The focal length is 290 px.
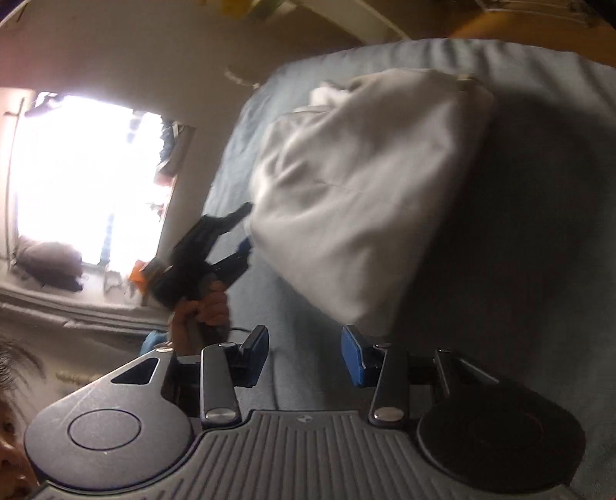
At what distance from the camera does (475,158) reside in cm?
20.4

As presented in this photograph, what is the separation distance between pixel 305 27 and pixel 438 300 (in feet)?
5.58

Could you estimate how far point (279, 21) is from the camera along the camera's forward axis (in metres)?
1.06

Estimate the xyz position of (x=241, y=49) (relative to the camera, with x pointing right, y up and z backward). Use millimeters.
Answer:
(-381, 1213, -1258)

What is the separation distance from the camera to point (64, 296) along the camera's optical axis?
5.402 ft

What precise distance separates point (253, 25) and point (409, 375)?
1798mm

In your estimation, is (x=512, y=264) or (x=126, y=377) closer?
(x=126, y=377)

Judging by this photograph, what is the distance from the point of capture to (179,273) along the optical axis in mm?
361

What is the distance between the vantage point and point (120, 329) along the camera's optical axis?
171.5cm

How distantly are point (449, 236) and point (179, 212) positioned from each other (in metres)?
1.78

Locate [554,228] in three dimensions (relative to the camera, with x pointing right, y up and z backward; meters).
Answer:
(0.164, 0.026, -0.142)

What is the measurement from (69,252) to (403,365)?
8.510ft

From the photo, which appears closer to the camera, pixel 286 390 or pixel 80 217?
pixel 286 390

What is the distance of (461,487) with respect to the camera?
0.105ft

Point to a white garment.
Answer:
(357, 192)

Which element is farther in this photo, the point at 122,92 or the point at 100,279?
the point at 100,279

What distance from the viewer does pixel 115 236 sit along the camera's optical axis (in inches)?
86.60

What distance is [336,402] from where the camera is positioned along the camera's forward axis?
11.04 inches
